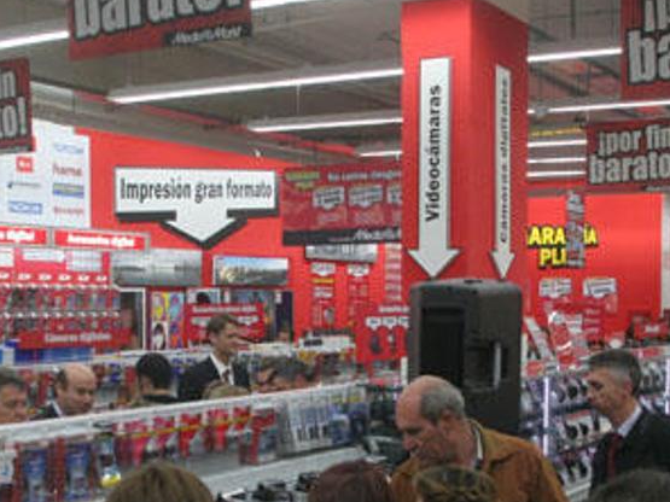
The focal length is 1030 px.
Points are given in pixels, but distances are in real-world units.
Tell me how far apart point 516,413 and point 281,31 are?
414 inches

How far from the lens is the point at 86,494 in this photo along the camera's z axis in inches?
155

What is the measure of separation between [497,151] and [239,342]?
308cm

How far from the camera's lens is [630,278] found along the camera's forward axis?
968 inches

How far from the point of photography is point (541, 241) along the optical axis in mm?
21035

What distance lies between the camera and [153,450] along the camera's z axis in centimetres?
426

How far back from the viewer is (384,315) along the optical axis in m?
7.92

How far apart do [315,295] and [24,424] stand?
16950 mm

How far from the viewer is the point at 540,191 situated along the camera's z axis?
24459 mm

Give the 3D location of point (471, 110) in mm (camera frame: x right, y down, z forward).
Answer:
(1171, -1207, 8806)

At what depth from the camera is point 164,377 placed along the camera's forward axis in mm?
6475

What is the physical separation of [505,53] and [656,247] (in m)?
16.3

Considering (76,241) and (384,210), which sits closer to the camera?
(384,210)

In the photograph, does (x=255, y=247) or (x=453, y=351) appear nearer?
(x=453, y=351)

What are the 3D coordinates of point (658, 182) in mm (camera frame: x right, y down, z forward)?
(3945, -832, 12468)

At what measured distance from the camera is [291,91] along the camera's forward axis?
18450mm

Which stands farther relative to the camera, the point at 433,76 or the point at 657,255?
the point at 657,255

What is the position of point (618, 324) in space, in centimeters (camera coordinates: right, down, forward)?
(673, 173, 2429)

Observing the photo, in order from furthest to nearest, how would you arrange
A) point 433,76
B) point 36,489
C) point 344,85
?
point 344,85 → point 433,76 → point 36,489

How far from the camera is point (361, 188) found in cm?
1329

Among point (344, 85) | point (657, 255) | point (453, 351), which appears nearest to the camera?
point (453, 351)

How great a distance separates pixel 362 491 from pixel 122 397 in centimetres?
737

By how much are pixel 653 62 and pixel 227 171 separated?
5.73 meters
